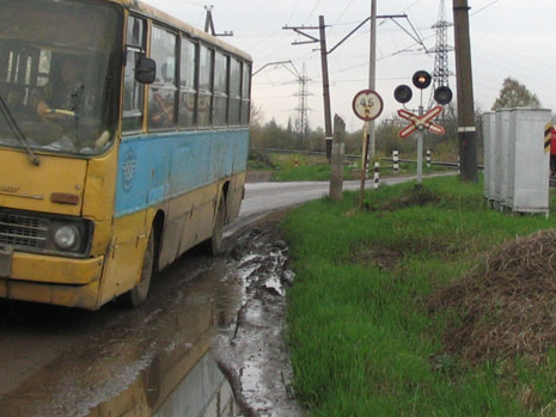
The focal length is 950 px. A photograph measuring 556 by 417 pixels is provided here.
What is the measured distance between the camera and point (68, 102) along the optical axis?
752cm

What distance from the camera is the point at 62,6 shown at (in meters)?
7.64

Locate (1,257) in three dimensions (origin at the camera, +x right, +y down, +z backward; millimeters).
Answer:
(-2074, 363, -7193)

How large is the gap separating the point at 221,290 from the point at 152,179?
2462 millimetres

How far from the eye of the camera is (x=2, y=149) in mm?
7301

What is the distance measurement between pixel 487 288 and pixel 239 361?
7.26ft

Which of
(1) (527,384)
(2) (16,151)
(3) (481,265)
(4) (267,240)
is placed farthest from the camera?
(4) (267,240)

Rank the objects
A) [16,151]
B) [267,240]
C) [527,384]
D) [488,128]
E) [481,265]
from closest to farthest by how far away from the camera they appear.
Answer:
[527,384]
[16,151]
[481,265]
[267,240]
[488,128]

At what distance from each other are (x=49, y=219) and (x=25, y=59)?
132cm

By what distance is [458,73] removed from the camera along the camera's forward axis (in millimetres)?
21228

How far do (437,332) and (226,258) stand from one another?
20.7 feet

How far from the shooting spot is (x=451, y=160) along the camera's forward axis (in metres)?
54.6

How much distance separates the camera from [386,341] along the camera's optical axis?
7.29m

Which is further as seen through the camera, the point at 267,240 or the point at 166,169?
the point at 267,240

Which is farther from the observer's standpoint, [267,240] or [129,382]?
[267,240]

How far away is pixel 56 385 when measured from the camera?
6385mm

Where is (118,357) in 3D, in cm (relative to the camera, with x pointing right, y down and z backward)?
(-121, 113, -738)

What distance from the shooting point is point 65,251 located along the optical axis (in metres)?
7.32

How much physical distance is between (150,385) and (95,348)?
1.06 meters

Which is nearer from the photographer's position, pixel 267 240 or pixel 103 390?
pixel 103 390

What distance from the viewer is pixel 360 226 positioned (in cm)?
1527

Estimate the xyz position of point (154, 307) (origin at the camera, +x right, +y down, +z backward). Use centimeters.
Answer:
(-123, 99, -965)

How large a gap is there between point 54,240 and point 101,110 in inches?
43.2
